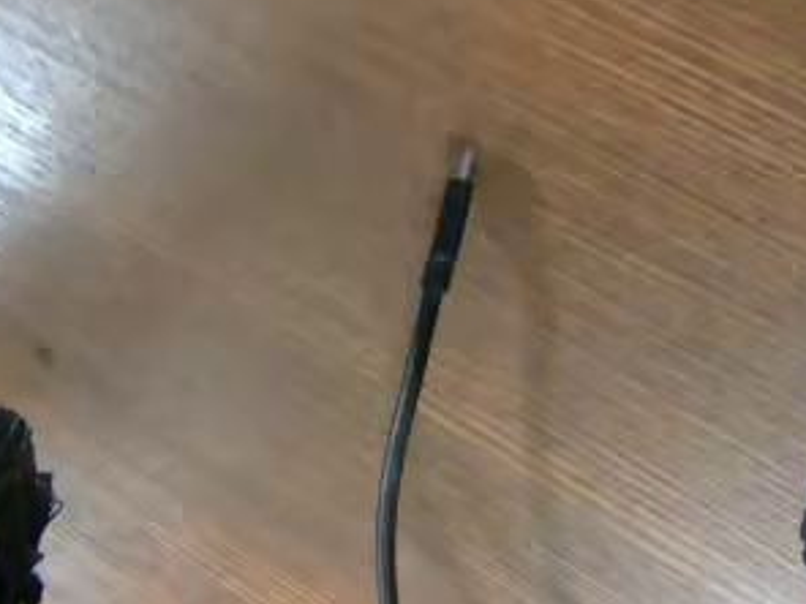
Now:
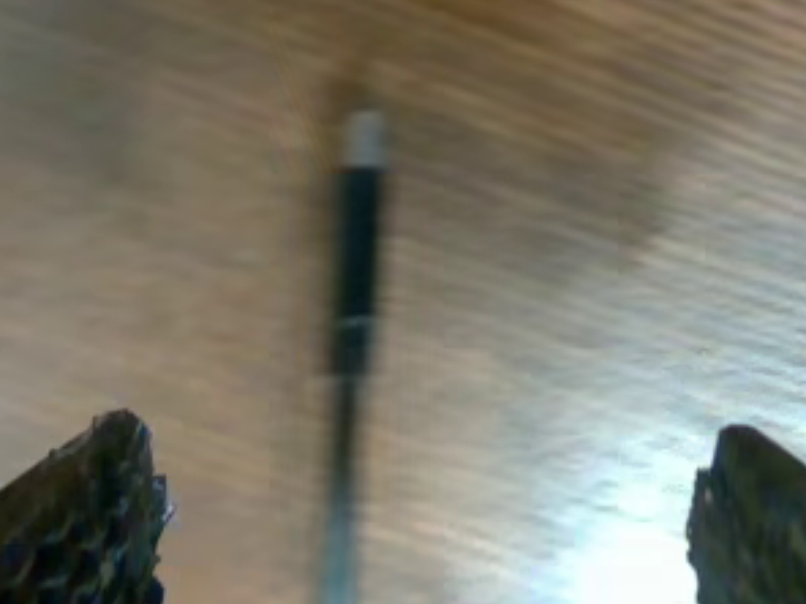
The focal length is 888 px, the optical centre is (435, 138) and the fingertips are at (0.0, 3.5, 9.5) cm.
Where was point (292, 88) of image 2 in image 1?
[431, 140]
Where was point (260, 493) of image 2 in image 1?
[375, 380]
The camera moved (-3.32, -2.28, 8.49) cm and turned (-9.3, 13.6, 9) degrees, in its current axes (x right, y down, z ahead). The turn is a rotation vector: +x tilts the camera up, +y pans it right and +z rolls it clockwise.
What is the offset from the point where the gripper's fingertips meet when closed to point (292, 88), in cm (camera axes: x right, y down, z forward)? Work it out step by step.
Match in image 1: (431, 140)
Lens distortion: small
Without the rotation = (431, 140) rotated by (9.3, -13.6, -9) degrees = (204, 10)
Shift in x = 204 - 292 = -88 px
Pixels from centre = 204 - 435 = -231 px
Depth = (focal length * move right - pixels from centre * move ahead) / shift = (888 * (-3.32) - (-231) * 8.49) / (-88) = (-2948.16 - (-1961.19)) / (-88) = -986.97 / (-88) = 11.2 cm
Right of the camera = (x - centre x) * depth / focal length = (292 - 435) * 11.2 / 888 = -1.8 cm
Down from the camera = (y - centre y) * depth / focal length = (88 - 138) * 11.2 / 888 = -0.6 cm
From the fingertips = (right, down, depth) - fingertips = (-1.8, -0.6, 11.2) - (0.0, 3.5, 9.5) = (-1.8, -4.1, 1.7) cm
Between the fingers? no
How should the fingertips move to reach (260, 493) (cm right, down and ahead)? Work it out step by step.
Match in image 1: (375, 380)
Lens distortion: small
Without the rotation = (375, 380) rotated by (9.3, -13.6, -9) degrees = (190, 260)
Shift in y = 260 - 493 = -233 px
Pixels from centre = 260 - 138 = 122 px
Depth = (focal length * move down - pixels from centre * move ahead) / shift = (888 * (-2.28) - 122 * 8.49) / (-233) = (-2024.64 - 1035.78) / (-233) = -3060.42 / (-233) = 13.1 cm
Right of the camera = (x - centre x) * depth / focal length = (260 - 435) * 13.1 / 888 = -2.6 cm
Down from the camera = (y - centre y) * depth / focal length = (493 - 138) * 13.1 / 888 = 5.2 cm
From the fingertips = (right, down, depth) - fingertips = (-2.6, 5.2, 13.1) - (0.0, 3.5, 9.5) = (-2.6, 1.7, 3.6) cm
Between the fingers? no
